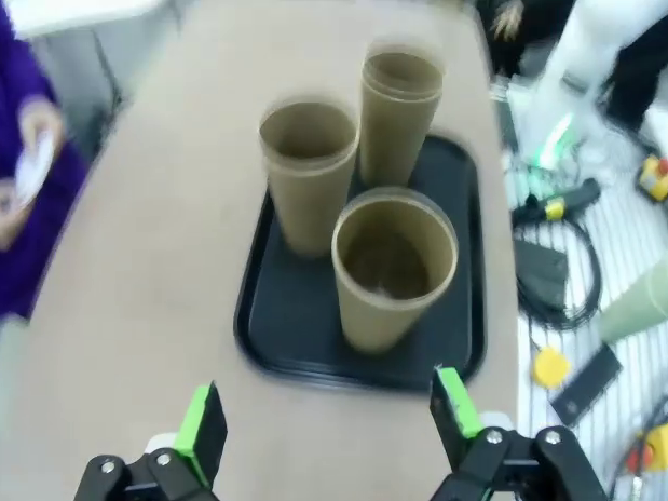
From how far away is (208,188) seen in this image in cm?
48.1

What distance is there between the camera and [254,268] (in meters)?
0.424

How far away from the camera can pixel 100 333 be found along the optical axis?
389mm

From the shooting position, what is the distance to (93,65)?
1871 mm

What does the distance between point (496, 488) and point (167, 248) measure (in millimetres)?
433

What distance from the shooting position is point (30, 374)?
0.357 meters

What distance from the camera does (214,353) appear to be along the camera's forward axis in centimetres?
38.5

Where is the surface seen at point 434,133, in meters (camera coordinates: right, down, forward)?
(0.145, -0.169, 0.535)

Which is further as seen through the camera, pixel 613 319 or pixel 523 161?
pixel 523 161

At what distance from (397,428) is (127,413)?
0.920ft

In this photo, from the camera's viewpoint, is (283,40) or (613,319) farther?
(283,40)

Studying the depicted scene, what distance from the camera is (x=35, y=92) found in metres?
0.440

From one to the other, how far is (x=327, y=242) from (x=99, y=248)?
294mm

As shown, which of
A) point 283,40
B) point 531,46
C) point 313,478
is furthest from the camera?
point 531,46

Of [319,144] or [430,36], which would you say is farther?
[430,36]

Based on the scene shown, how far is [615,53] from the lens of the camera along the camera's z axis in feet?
1.628

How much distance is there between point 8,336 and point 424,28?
1.819 meters

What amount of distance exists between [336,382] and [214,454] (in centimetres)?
27.0

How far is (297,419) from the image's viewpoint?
356 millimetres

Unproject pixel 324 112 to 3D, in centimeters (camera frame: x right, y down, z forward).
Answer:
(-0.9, -12.4, 33.7)

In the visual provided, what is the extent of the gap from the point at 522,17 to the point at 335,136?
55.40 inches

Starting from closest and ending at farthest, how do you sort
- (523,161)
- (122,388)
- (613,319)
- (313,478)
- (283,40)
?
1. (313,478)
2. (122,388)
3. (613,319)
4. (283,40)
5. (523,161)

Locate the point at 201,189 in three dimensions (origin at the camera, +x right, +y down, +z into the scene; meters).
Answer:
(-0.171, -0.079, 0.481)
